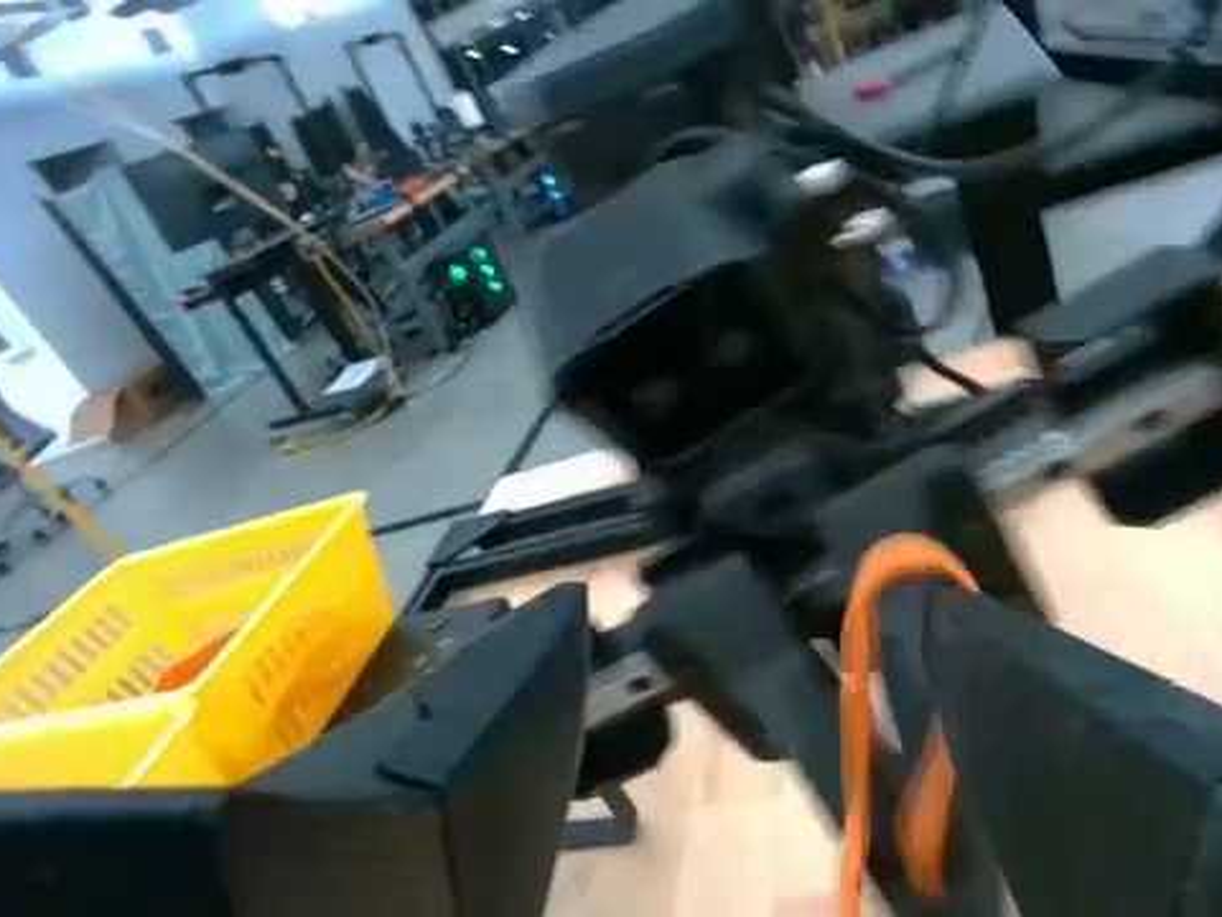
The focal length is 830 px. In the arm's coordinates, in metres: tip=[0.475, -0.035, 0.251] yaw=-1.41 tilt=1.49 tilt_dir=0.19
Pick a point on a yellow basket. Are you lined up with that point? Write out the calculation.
Yellow basket: pixel (57, 724)
Where the gripper would land if lowered straight down: (848, 825)
Offset right in the picture ≈ -0.239 m
Offset up in the picture ≈ 0.109 m
Picture right, in the arm's axes = (cos(yaw), sin(yaw)) = (cos(-1.41), sin(-1.41)) = (0.160, -0.987)
Picture up, in the arm's axes = (-sin(yaw), cos(yaw)) = (0.987, 0.160)
Move = offset right · picture right + offset up · picture up = -0.239 · (0.160, -0.987) + 0.109 · (0.987, 0.160) = (0.069, 0.253) m
Target = tip + move = (0.475, -0.035) + (0.069, 0.253) = (0.544, 0.218) m
Length of the move = √(0.069² + 0.253²) = 0.262 m
Lined up (within 0.02 m)? 0.262 ≥ 0.02, so no
